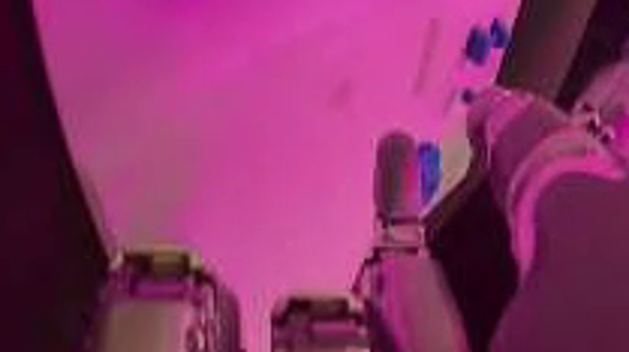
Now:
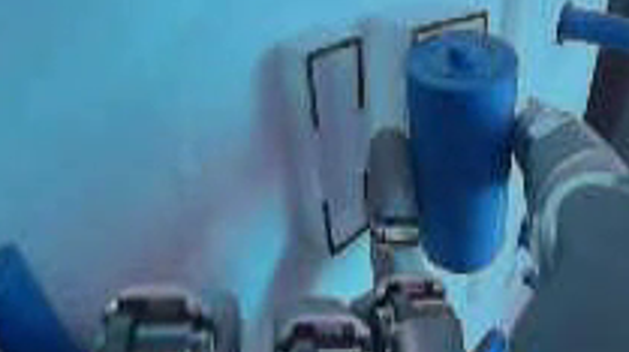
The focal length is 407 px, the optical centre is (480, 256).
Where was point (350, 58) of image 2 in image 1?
out of view
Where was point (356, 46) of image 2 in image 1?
out of view
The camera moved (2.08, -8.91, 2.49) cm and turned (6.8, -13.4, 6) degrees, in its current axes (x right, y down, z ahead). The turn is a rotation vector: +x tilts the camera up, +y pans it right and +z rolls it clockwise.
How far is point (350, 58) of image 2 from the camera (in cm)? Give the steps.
Match in image 1: out of view, so can't triangulate
Estimated depth ≈ 11.2 cm
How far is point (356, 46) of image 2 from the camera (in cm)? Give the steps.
Match in image 1: out of view, so can't triangulate
Estimated depth ≈ 11.2 cm
